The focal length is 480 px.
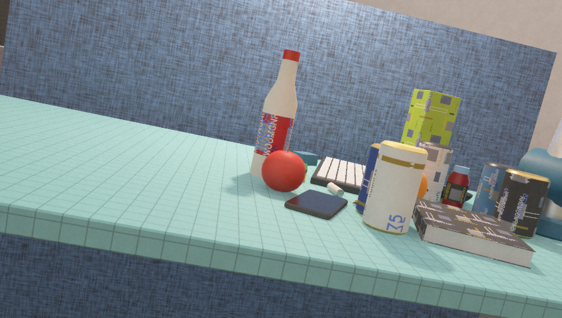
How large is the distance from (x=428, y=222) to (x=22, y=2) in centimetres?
121.3

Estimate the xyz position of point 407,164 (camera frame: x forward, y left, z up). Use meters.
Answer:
(0.638, -0.169, -0.008)

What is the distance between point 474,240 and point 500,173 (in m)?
0.306

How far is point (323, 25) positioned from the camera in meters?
1.377

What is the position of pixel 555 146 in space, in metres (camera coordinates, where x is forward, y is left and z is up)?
(0.919, -0.528, 0.025)

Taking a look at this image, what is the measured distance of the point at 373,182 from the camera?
2.191ft

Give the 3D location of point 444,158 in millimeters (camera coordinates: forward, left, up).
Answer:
(936, -321, 2)

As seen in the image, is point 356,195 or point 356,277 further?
point 356,195

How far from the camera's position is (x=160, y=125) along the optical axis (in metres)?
1.379

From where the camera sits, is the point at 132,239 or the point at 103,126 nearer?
the point at 132,239

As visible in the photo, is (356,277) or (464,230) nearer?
(356,277)

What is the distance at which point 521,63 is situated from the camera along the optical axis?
1.452 m

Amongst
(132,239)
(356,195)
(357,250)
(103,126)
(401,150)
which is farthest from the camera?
(103,126)

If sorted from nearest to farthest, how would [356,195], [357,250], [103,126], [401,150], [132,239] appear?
[132,239] < [357,250] < [401,150] < [356,195] < [103,126]

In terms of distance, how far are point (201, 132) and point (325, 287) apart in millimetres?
964

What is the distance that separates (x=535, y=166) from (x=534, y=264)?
323 millimetres

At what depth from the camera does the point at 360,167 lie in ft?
3.831

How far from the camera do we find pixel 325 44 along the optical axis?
1387 millimetres

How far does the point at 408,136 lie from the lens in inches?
41.62

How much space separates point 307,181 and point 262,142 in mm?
135

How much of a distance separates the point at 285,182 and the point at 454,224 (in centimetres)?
25.6

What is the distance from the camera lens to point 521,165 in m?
0.948

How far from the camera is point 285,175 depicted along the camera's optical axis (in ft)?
2.424
